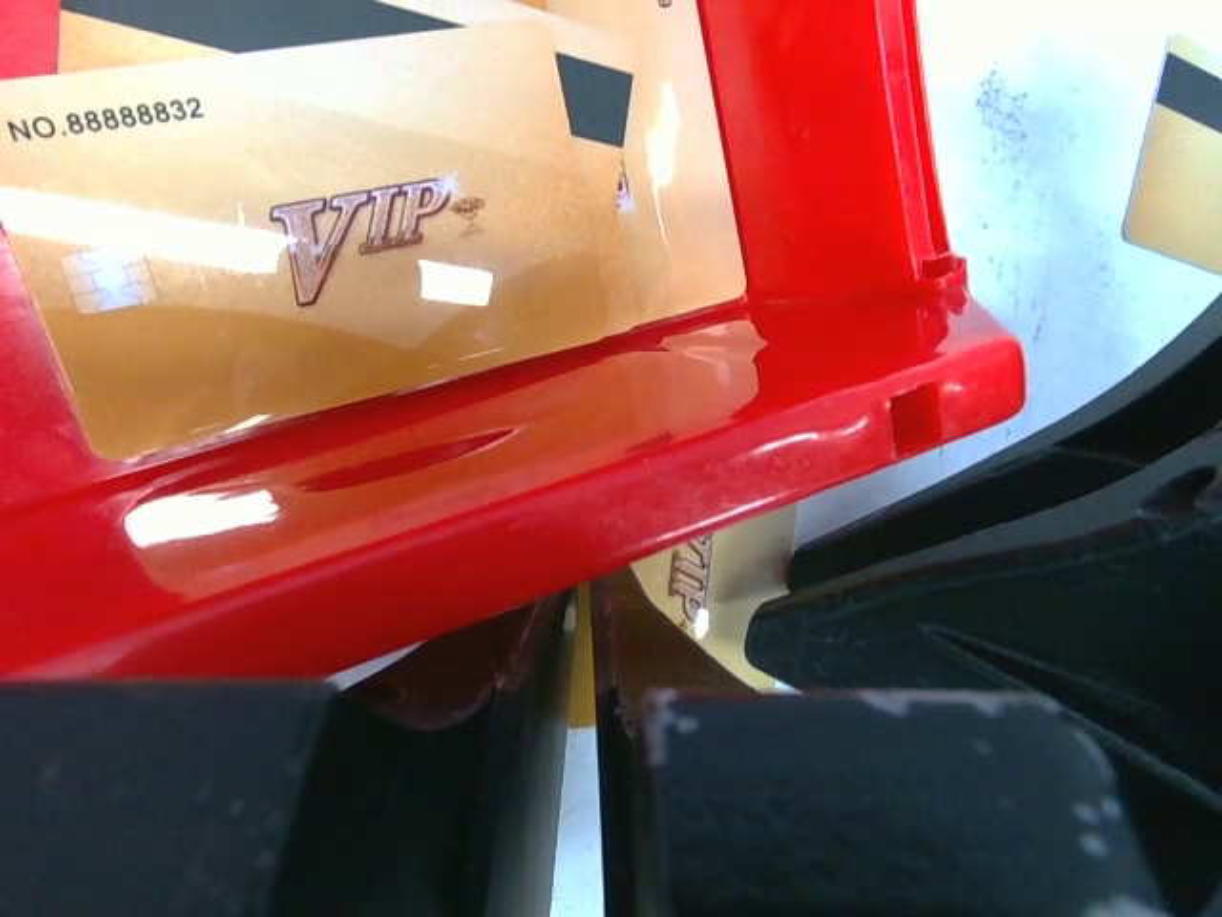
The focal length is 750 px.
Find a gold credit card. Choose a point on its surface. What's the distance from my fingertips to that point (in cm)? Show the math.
Where the fingertips would meet: at (581, 553), depth ≈ 14.9 cm
Gold credit card: at (1173, 220), depth ≈ 20.6 cm
Forward = object depth - fingertip depth = 20.6 - 14.9 = 5.7 cm
Right of the fingertips ≈ 16.2 cm
Down from the fingertips ≈ -8.5 cm
Distance = √(forward² + right² + down²) = √(5.7² + 16.2² + (-8.5)²) = 19.2 cm
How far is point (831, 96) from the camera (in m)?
0.124
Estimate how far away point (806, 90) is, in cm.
12.8
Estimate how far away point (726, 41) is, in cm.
14.0
